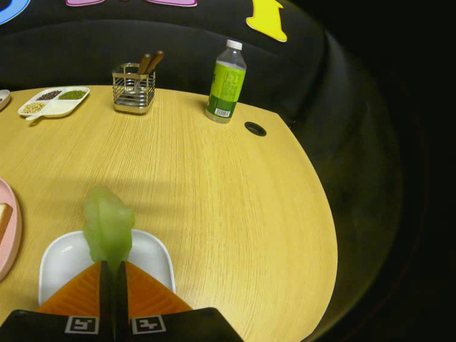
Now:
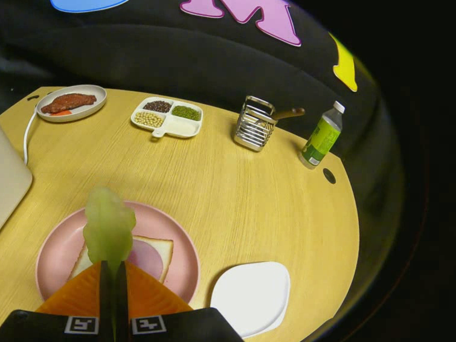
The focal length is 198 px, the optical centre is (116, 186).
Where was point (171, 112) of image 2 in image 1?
[57, 97]
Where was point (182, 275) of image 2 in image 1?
[11, 239]
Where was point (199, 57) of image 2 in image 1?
[90, 42]
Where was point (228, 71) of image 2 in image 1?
[121, 49]
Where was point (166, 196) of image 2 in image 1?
[24, 170]
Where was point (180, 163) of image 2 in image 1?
[48, 140]
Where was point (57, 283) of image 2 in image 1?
out of view
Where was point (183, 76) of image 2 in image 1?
[80, 64]
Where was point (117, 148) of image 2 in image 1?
[0, 138]
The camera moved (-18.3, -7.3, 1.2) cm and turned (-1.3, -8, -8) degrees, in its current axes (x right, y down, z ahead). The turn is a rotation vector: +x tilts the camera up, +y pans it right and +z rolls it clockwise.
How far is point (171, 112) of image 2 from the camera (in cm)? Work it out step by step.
In image 1: (57, 97)
Lens distortion: too large to triangulate
Estimated depth: about 44.2 cm
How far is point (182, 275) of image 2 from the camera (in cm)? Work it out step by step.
In image 1: (11, 239)
Lens distortion: too large to triangulate
Estimated depth: about 21.0 cm
